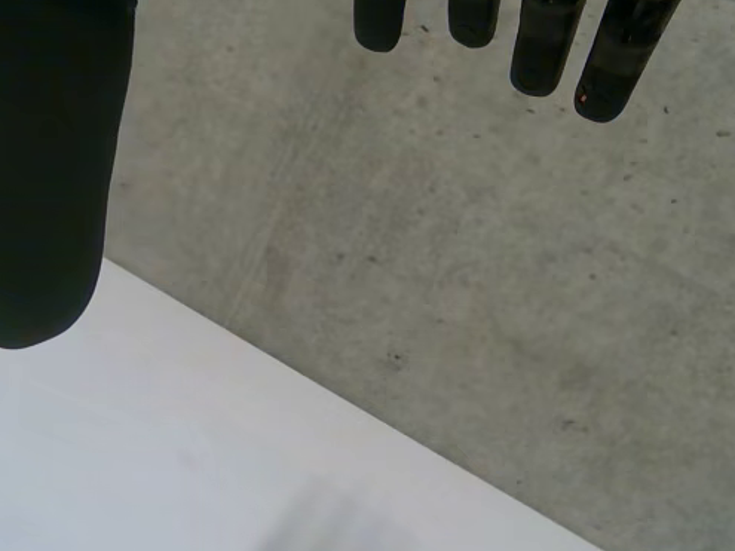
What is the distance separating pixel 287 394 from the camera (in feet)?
2.203

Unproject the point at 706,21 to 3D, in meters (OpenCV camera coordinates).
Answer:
(0.331, -0.248, 0.562)

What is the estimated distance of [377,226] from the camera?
67.5cm

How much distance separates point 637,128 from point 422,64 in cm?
23.4

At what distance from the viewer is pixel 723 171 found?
0.577 metres

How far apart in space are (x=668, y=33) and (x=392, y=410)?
1.635 feet

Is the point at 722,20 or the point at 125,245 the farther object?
the point at 125,245

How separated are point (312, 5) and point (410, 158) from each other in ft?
0.696

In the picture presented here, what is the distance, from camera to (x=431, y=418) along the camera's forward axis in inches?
27.08

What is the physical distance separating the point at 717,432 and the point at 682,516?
99 millimetres

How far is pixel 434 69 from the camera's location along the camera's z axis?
0.635m

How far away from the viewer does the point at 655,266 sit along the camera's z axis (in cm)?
60.5

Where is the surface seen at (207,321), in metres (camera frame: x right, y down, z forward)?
(-0.202, 0.058, 0.737)

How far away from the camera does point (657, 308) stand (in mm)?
609

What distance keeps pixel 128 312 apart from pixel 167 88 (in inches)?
11.19

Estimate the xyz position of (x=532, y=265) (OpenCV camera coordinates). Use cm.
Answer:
(17.8, -1.2, 63.6)

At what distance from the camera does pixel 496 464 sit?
2.213ft

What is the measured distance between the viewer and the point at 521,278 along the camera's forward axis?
0.641 meters

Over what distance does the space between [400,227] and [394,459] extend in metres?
0.257
